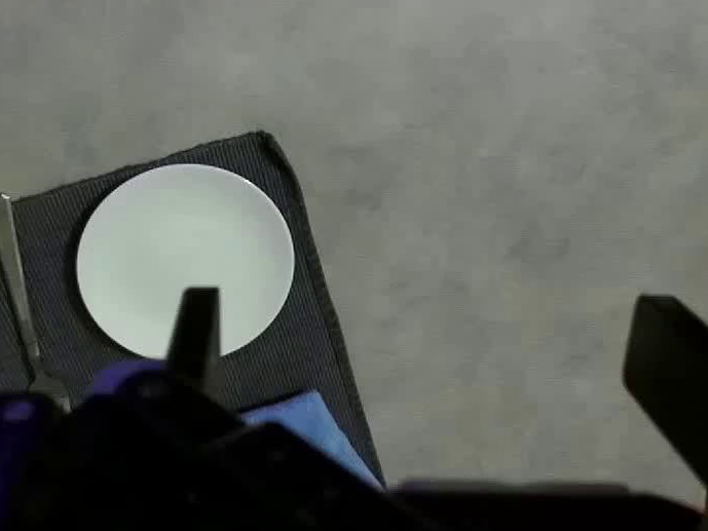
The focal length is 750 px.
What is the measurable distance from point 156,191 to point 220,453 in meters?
0.387

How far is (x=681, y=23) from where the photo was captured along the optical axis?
0.519 metres

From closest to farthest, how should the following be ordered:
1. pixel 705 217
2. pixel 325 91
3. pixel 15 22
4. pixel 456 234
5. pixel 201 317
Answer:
pixel 201 317, pixel 15 22, pixel 325 91, pixel 456 234, pixel 705 217

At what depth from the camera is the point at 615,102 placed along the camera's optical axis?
0.530m

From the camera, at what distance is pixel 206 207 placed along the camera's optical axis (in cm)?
47.1

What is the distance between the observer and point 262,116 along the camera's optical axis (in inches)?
18.39

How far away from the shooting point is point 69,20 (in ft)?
1.359

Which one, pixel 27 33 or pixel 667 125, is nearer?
pixel 27 33

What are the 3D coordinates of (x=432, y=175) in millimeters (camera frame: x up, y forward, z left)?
(62, 516, -52)

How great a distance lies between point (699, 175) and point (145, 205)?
400 millimetres

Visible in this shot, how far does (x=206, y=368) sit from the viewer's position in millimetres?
126

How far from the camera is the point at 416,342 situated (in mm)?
570

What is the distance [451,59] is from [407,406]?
0.265 m

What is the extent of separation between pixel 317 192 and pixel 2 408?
0.403 m

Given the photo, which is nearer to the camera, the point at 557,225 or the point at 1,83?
the point at 1,83

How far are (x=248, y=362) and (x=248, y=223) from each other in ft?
0.358

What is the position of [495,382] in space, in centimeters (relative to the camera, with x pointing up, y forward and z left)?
(-9.1, 60.5, -11.0)

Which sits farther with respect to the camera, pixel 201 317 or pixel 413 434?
pixel 413 434

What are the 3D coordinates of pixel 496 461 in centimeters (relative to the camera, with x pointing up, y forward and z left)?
(-16.1, 64.1, -11.6)

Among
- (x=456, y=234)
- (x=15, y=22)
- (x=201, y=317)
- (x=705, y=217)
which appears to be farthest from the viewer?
(x=705, y=217)

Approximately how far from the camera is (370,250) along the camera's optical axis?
52.7cm

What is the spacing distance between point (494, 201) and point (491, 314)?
3.58 inches

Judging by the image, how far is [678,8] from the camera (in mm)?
514
